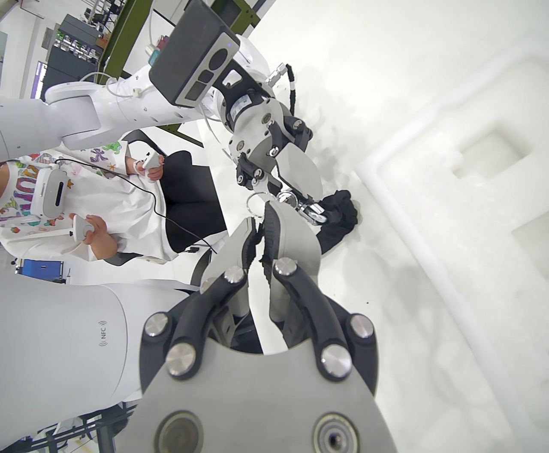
Of the spot at pixel <463, 355> and the spot at pixel <51, 336>, the lower depth value goes to the spot at pixel <463, 355>.
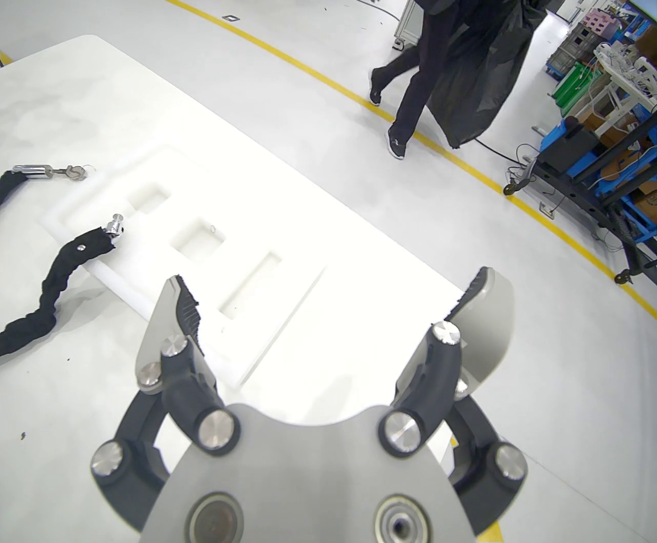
Of the spot at pixel <493, 211> and the spot at pixel <243, 222>, the lower depth value goes to the spot at pixel <243, 222>.
